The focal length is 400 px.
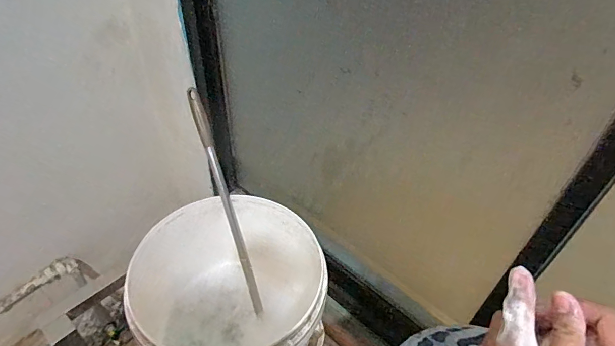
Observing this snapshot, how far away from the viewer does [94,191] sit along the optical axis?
106.7 cm

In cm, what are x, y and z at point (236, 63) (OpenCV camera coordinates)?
(-15.1, -23.4, 84.1)

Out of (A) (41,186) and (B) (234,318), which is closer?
(B) (234,318)

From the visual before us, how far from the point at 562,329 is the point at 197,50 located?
76.2 cm

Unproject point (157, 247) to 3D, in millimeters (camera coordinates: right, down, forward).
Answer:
(-259, 128, 674)

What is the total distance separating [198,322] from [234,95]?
0.486m

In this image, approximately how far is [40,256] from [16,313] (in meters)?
0.160

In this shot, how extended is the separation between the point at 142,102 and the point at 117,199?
0.305m

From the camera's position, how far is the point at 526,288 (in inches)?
12.55

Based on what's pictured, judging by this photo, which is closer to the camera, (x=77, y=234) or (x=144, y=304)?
(x=144, y=304)

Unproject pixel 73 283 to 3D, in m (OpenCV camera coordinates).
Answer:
(-0.639, 0.302, 1.067)

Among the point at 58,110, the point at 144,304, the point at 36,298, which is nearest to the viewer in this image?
the point at 144,304

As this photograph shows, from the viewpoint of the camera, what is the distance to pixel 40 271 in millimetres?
996

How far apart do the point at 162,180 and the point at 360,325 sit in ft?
2.237

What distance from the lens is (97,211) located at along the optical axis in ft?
3.548

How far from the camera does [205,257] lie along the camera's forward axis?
2.617 feet

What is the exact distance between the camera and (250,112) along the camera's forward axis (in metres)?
0.920

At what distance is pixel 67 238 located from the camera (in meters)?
1.032

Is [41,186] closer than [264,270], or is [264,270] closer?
[264,270]

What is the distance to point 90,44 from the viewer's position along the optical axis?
2.991ft

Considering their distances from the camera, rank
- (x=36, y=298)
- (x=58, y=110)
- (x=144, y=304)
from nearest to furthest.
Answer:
(x=144, y=304) < (x=58, y=110) < (x=36, y=298)

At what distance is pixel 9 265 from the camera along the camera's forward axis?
3.102ft

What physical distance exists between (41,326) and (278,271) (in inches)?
29.82
